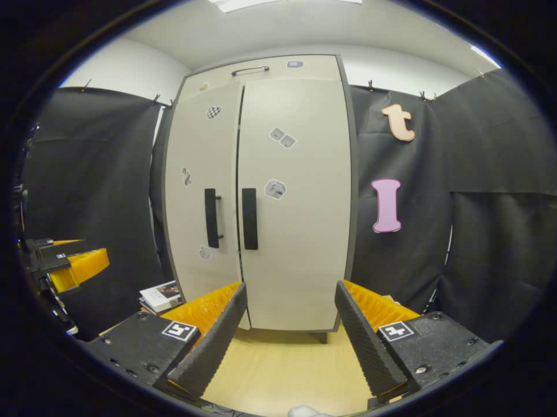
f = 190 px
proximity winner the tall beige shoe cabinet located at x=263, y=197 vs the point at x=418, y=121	the tall beige shoe cabinet located at x=263, y=197
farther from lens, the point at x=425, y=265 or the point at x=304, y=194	the point at x=425, y=265
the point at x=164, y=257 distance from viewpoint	99 cm
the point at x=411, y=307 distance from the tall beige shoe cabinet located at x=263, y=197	115 cm
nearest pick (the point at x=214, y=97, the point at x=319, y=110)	the point at x=319, y=110
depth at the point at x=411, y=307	75 cm
